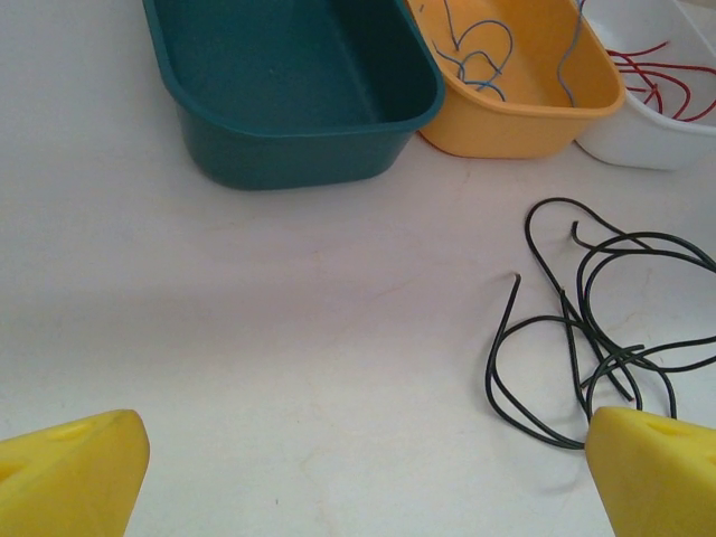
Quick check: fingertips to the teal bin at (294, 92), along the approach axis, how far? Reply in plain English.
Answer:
Ignoring sideways offset, the teal bin at (294, 92) is ahead of the fingertips along the gripper's pointing direction by 27.4 cm.
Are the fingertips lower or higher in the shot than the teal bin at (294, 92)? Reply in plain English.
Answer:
The fingertips are lower in the shot.
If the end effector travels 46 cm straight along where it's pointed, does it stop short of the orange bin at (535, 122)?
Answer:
No
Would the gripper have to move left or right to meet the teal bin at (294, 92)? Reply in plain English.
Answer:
Relative to my fingers, the teal bin at (294, 92) is on my left.
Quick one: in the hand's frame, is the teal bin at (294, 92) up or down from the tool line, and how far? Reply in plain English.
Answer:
The gripper's vertical error to the teal bin at (294, 92), expressed in its own frame, is 4.9 cm up.
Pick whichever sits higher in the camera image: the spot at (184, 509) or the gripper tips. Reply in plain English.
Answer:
In the camera image, the gripper tips appear higher than the spot at (184, 509).
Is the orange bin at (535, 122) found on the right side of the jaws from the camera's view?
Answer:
Yes
